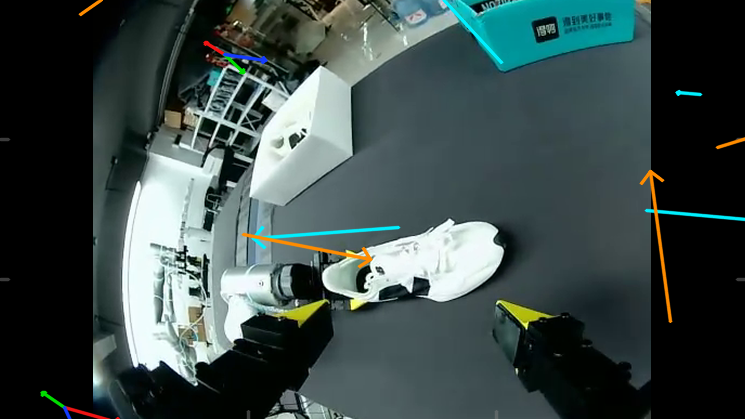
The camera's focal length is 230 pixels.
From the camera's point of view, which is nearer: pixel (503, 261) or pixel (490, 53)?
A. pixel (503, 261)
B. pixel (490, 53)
A

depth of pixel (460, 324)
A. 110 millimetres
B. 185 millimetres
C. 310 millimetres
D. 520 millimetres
C

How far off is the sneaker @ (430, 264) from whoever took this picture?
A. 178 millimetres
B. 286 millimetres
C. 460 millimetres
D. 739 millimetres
B

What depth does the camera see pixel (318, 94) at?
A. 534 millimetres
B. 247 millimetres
A

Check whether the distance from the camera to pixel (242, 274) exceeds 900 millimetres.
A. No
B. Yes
A

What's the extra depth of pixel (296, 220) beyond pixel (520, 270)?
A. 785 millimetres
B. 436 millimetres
B

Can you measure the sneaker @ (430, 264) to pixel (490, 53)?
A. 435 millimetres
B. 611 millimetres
A

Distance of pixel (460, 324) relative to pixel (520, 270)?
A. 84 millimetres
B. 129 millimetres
B

